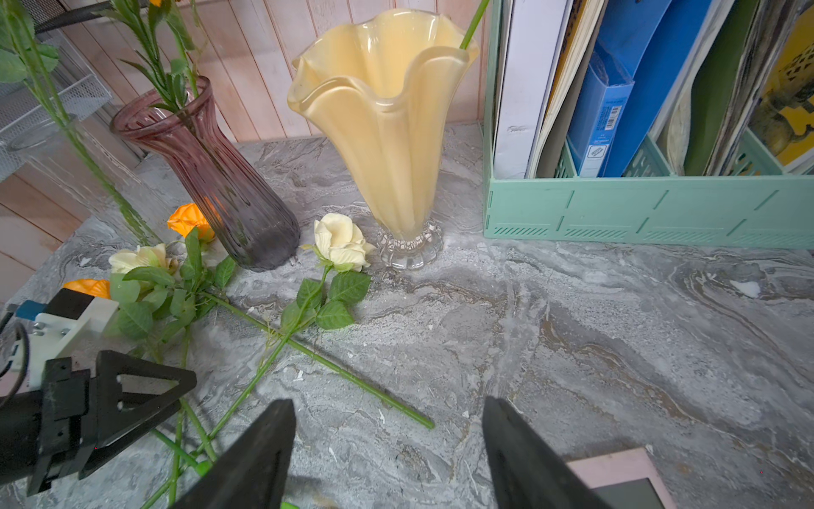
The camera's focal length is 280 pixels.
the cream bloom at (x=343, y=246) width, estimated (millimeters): 55
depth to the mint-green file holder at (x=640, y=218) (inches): 11.9
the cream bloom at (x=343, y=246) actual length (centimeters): 7.8
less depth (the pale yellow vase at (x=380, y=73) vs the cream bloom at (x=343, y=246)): pale yellow vase
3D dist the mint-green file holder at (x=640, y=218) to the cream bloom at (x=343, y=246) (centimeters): 33.0
